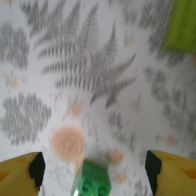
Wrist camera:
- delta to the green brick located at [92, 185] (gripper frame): left 0.002 meters / down 0.067 meters / forward 0.031 meters
